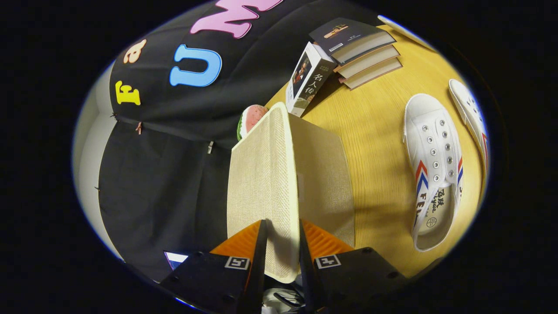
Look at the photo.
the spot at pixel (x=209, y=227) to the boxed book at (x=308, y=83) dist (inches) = 44.9
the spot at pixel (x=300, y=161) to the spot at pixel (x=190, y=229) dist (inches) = 42.6
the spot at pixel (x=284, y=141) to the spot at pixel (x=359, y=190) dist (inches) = 7.6
